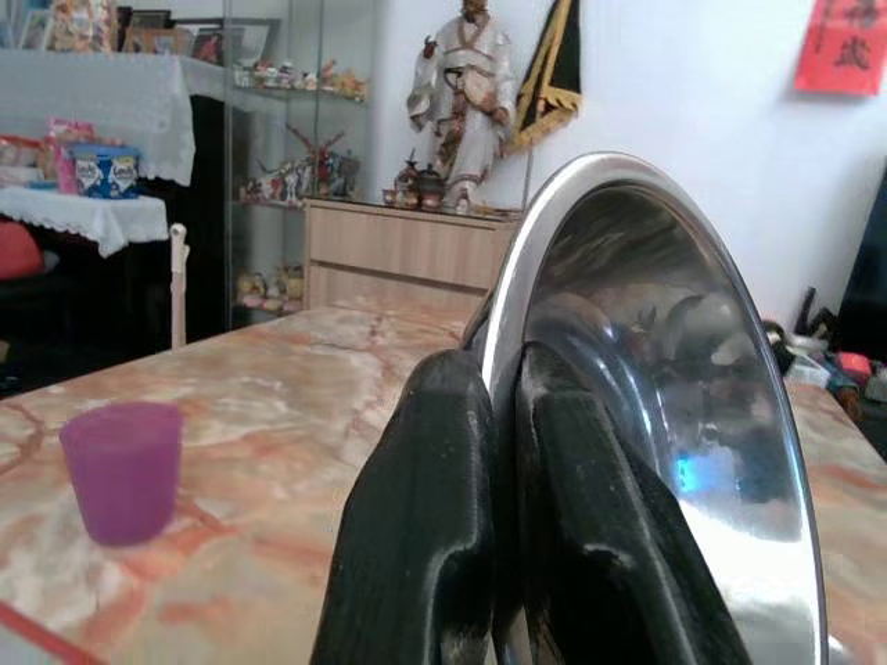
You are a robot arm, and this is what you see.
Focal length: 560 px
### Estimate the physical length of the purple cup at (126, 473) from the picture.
I make the purple cup at (126, 473) about 97 mm.

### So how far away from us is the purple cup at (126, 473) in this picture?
354 mm, roughly.

